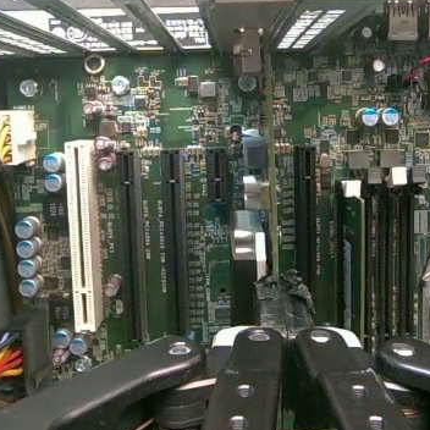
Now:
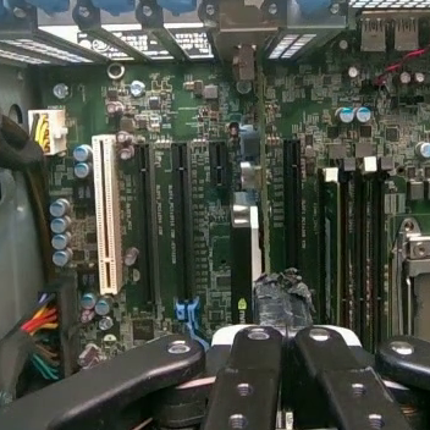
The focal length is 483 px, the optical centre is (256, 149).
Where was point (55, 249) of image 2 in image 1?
[22, 277]
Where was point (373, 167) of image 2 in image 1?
[402, 180]
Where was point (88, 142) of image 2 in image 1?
[61, 149]
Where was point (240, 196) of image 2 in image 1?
[243, 216]
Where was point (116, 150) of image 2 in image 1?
[95, 159]
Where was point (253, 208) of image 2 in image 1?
[259, 233]
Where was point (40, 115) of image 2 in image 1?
[1, 117]
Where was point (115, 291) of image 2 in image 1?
[93, 327]
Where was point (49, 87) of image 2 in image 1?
[15, 83]
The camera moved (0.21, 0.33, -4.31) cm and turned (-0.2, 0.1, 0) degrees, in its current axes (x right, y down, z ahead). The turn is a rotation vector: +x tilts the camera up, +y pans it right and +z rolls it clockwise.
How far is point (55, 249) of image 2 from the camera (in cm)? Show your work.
Same point in image 1: (22, 277)
Lens distortion: small
With the camera's turn undone = (22, 277) rotated by (0.2, -0.1, 0) degrees = (21, 275)
Shift in x = 21 − 55 = -34 px
Pixels from centre = 21 − 256 = -235 px
Depth = (focal length × move right − pixels from centre × move ahead) ÷ shift = (483 × 0.21 − (-235) × (-4.31)) ÷ (-34) = (101.43 − 1012.85) ÷ (-34) = -911.42 ÷ (-34) = 26.8 cm
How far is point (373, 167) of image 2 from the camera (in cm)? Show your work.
Same point in image 1: (402, 180)
Lens distortion: small
With the camera's turn undone = (402, 180) rotated by (0.2, -0.1, 0) degrees = (401, 178)
Shift in x = 401 − 373 = 28 px
Pixels from centre = 401 − 256 = 145 px
Depth = (focal length × move right − pixels from centre × move ahead) ÷ shift = (483 × 0.21 − 145 × (-4.31)) ÷ 28 = (101.43 − (-624.95)) ÷ 28 = 726.38 ÷ 28 = 25.9 cm
